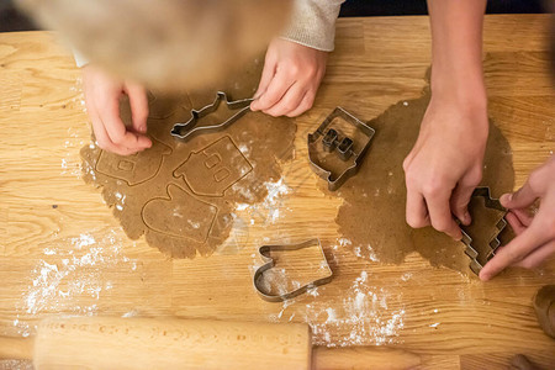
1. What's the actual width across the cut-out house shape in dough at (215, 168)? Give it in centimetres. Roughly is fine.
5 centimetres.
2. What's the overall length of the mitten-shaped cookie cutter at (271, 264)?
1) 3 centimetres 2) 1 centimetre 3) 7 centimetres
3) 7 centimetres
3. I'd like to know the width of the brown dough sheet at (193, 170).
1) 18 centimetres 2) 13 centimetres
1) 18 centimetres
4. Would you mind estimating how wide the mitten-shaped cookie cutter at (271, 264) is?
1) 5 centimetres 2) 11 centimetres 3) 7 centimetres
1) 5 centimetres
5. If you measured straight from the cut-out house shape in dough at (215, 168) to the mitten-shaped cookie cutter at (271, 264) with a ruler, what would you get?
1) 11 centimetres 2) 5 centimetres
1) 11 centimetres
